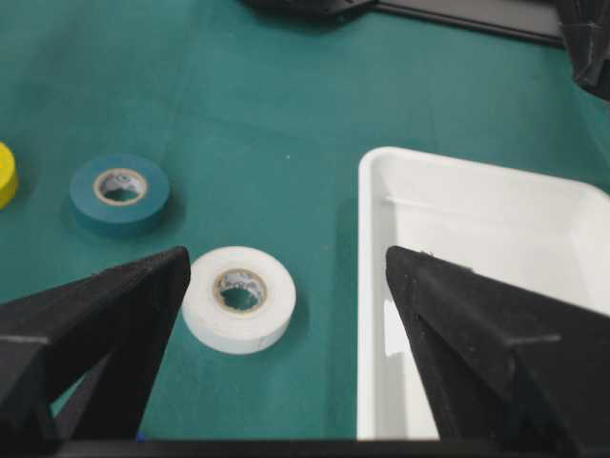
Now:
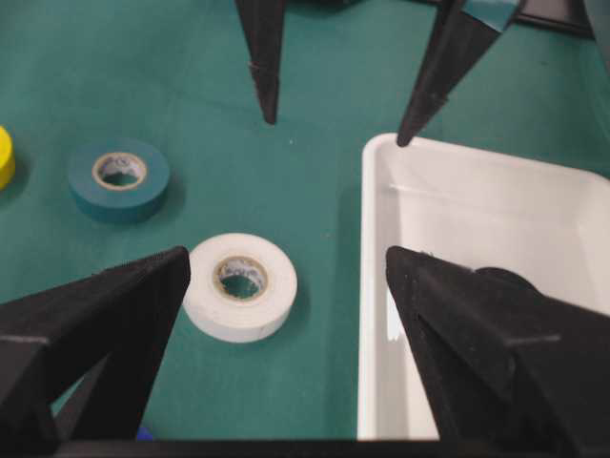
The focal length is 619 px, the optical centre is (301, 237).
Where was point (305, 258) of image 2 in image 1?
[303, 270]
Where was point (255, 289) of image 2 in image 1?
[255, 301]
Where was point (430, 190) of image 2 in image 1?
[426, 202]
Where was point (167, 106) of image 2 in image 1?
[166, 123]
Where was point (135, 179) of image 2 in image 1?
[136, 195]
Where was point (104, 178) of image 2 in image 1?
[105, 194]
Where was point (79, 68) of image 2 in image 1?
[80, 87]
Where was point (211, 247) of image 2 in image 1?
[211, 261]
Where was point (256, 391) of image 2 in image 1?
[257, 401]
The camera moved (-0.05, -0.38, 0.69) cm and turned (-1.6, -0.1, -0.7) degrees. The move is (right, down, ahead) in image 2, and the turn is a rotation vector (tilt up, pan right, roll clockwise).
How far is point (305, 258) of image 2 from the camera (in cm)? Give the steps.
In image 1: (303, 270)
Lens distortion: small
Corrected for the turn = (303, 270) rotated by (1.6, 0.1, 0.7) degrees = (304, 253)
Shift in y = 253 - 258 = -5 px, too small to triangulate
Depth by eye ≈ 44.5 cm
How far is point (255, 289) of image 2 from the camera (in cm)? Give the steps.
In image 1: (255, 301)
Lens distortion: small
Corrected for the turn = (255, 301) rotated by (1.6, 0.1, 0.7) degrees = (256, 283)
Shift in y = 283 - 289 = -6 px, too small to triangulate
Depth by eye ≈ 41.8 cm
